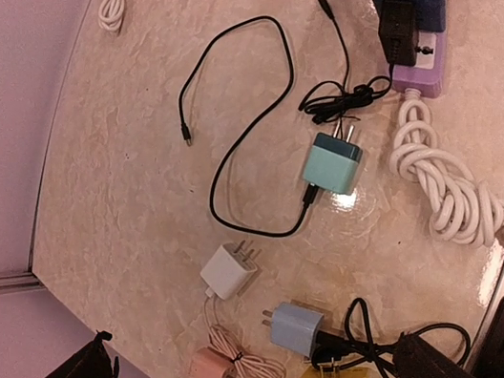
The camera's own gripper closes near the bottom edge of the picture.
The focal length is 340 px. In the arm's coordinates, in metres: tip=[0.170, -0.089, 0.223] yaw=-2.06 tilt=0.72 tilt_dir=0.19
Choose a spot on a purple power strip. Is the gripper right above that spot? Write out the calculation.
Purple power strip: at (424, 77)
Spot straight below the gripper: (368, 264)
Gap right in the image: about 0.064 m
Gap up in the image: about 0.155 m
Image right, in the arm's axes = (cos(yaw), sin(yaw)) = (cos(-2.06), sin(-2.06)) = (-0.470, -0.883)
Image up, in the arm's axes = (-sin(yaw), cos(yaw)) = (0.883, -0.470)
Move = gap right * image right + gap up * image up = 0.064 * (-0.470, -0.883) + 0.155 * (0.883, -0.470) = (0.107, -0.129) m
New position = tip + move = (0.170, -0.089) + (0.107, -0.129) = (0.277, -0.218) m
Length of the move = sqrt(0.107^2 + (-0.129)^2) = 0.168 m
Lined up (within 0.02 m)? 0.168 >= 0.02, so no
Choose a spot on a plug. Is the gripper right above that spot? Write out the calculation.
Plug: at (231, 266)
Spot straight below the gripper: (368, 264)
Gap right in the image: about -0.127 m
Gap up in the image: about -0.001 m
Image right, in the arm's axes = (cos(yaw), sin(yaw)) = (cos(-2.06), sin(-2.06)) = (-0.470, -0.883)
Image up, in the arm's axes = (-sin(yaw), cos(yaw)) = (0.883, -0.470)
Move = gap right * image right + gap up * image up = -0.127 * (-0.470, -0.883) + (-0.001) * (0.883, -0.470) = (0.059, 0.113) m
New position = tip + move = (0.170, -0.089) + (0.059, 0.113) = (0.229, 0.024) m
Length of the move = sqrt(0.059^2 + 0.113^2) = 0.127 m
Lined up (within 0.02 m)? 0.127 >= 0.02, so no
